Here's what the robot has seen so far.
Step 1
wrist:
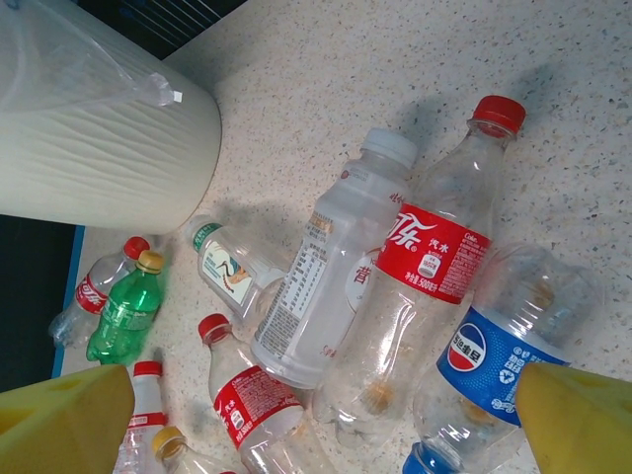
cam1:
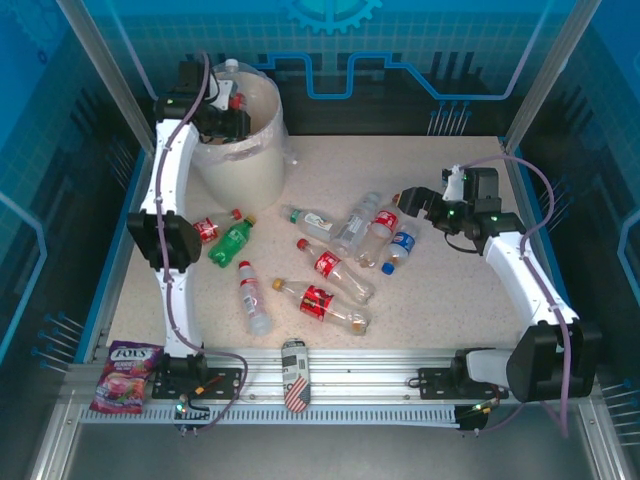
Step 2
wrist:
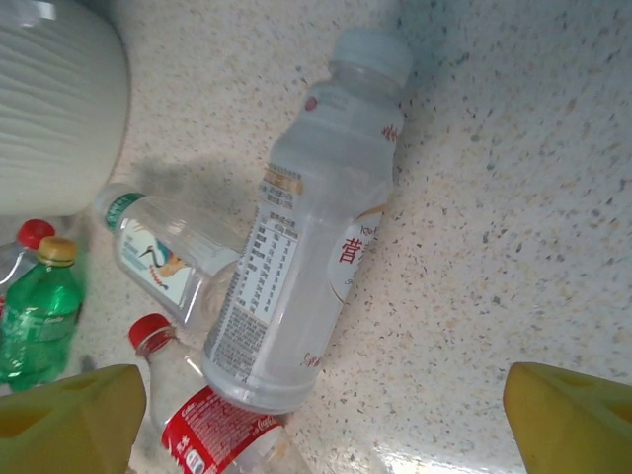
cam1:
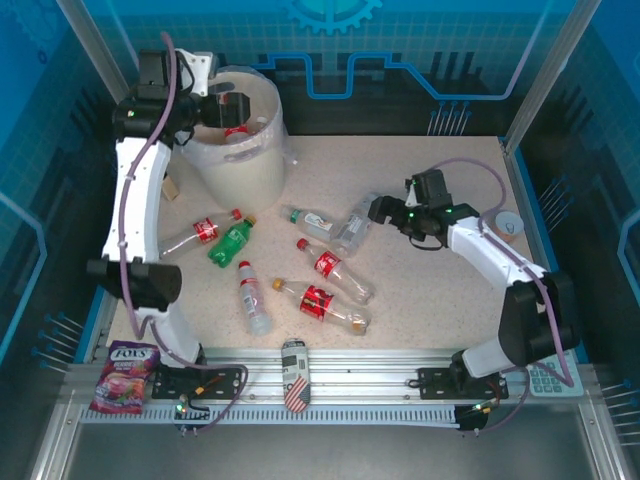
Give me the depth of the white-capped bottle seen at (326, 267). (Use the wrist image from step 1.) 10.7 inches
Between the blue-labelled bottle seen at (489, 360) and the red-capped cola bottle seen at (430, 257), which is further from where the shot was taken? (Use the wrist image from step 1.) the red-capped cola bottle
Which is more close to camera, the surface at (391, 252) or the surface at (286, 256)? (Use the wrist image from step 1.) the surface at (391, 252)
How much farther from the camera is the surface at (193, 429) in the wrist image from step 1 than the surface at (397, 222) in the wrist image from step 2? 8.0 inches
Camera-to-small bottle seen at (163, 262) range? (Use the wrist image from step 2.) 9.4 inches
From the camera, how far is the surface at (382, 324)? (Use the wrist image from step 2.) 8.9 inches
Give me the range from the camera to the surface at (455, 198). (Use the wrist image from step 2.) 8.1 inches
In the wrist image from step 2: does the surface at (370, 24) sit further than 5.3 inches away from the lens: yes
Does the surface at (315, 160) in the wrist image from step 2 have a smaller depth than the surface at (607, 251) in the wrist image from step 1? yes
